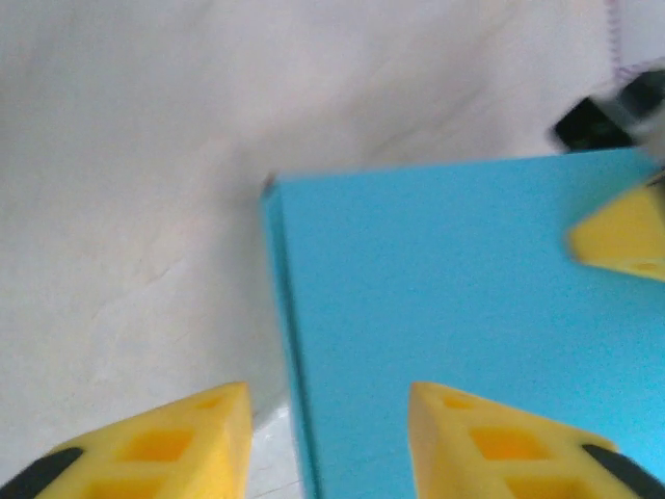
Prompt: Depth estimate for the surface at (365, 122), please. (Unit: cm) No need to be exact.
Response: 23 cm

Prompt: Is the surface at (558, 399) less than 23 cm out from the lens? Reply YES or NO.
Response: YES

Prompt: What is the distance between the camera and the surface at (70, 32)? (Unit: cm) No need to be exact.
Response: 14 cm

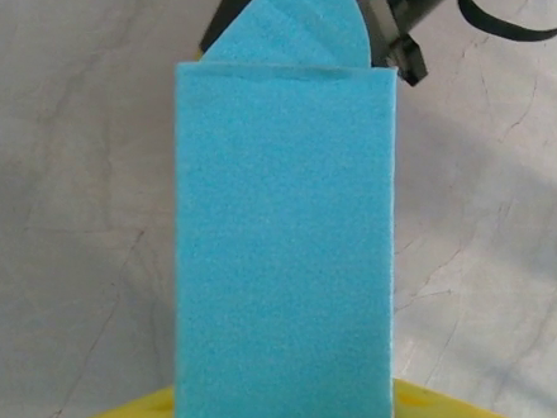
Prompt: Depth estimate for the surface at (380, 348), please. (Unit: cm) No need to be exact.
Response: 7 cm

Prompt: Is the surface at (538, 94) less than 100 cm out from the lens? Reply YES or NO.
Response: YES

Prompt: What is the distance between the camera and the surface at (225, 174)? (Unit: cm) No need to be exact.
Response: 6 cm

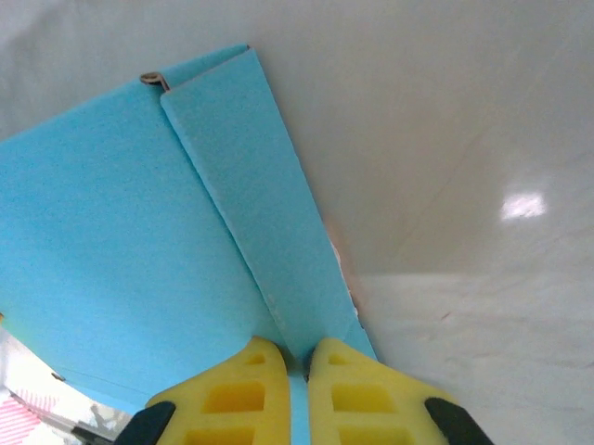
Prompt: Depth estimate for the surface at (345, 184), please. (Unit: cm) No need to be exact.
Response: 8 cm

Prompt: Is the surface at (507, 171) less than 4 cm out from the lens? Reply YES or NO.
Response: NO

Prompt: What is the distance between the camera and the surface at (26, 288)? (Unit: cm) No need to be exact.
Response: 15 cm

